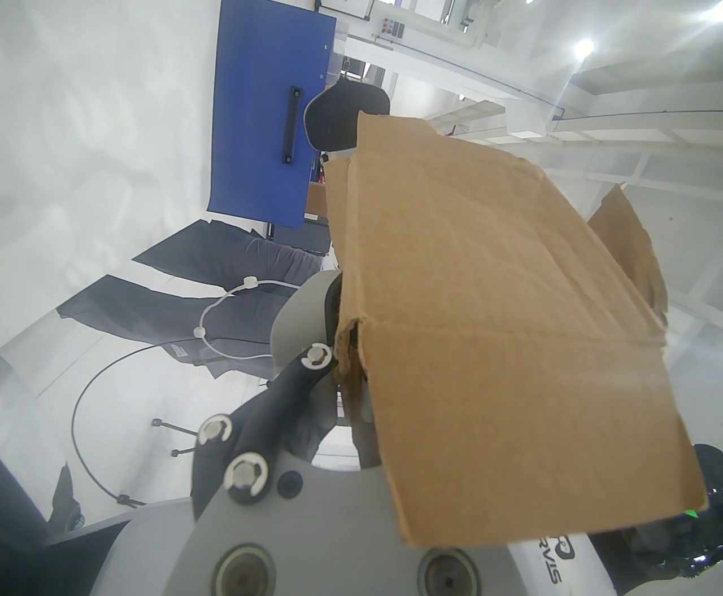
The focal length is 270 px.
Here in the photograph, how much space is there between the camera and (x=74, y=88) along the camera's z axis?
0.19 meters

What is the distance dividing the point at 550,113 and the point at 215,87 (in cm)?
749.8

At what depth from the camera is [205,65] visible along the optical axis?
1.278 feet

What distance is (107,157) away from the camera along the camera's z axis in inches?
9.47

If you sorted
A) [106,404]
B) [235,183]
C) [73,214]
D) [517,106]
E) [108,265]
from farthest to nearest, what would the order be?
[517,106] > [106,404] > [235,183] > [108,265] > [73,214]

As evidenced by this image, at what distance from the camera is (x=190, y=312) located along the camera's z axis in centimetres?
78.5

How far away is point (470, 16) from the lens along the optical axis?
4.94 metres

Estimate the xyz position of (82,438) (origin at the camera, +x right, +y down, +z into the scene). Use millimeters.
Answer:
(-1251, 657, 1160)

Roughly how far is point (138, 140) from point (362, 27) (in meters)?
6.92

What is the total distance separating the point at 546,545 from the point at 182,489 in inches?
114.28

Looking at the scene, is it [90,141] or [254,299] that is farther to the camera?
[254,299]

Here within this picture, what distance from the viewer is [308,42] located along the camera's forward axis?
0.47 meters

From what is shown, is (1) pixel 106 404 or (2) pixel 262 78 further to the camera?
(1) pixel 106 404

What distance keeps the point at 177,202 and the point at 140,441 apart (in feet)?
6.37

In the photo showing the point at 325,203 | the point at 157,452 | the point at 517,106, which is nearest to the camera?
the point at 325,203

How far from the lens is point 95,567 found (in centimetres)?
28.7

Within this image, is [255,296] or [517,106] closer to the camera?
[255,296]

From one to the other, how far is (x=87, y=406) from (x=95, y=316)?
779mm

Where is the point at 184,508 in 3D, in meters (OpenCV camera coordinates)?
(-0.236, 0.299, 0.363)

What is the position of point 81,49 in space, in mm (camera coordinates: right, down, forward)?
(-210, -193, 180)

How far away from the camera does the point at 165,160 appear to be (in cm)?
34.1

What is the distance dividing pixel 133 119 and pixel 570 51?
699.2cm

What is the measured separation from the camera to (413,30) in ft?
16.43
